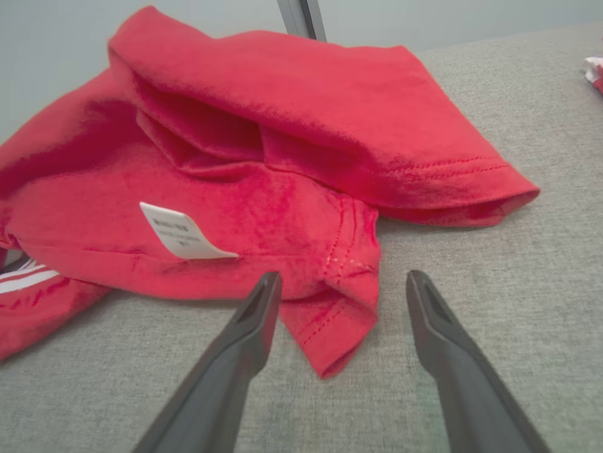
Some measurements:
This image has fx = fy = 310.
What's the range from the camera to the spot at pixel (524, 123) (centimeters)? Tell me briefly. The z-distance from the camera to the spot at pixel (524, 123) is 17.0 centimeters.
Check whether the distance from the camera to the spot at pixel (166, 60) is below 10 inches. Yes.
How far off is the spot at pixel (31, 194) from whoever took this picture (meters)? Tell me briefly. The spot at pixel (31, 194) has a depth from the camera of 0.179 meters.
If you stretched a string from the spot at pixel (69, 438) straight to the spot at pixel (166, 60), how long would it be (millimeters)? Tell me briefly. distance from the spot at pixel (69, 438) to the spot at pixel (166, 60) is roughly 160 millimeters
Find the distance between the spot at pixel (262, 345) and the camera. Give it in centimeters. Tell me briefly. Looking through the camera, the spot at pixel (262, 345) is about 8.4 centimeters away.
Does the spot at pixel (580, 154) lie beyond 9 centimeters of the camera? Yes.
